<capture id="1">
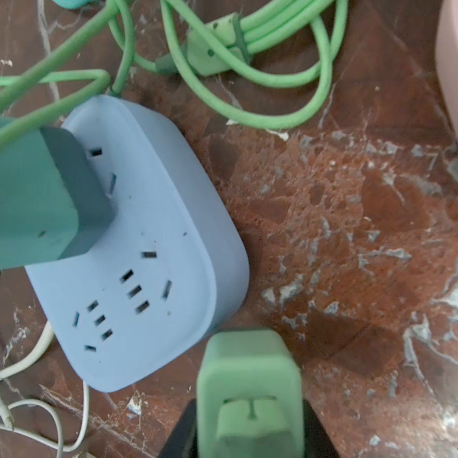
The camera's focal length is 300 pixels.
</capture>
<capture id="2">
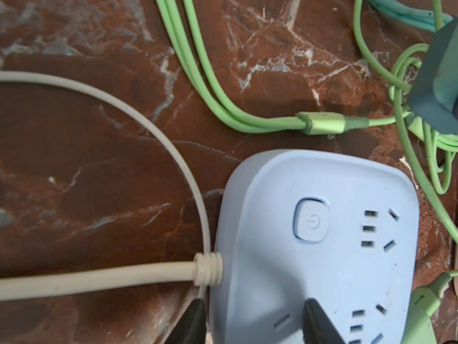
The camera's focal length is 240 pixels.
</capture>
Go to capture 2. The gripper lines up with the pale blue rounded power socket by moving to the right.
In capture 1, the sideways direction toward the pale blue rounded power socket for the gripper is left.
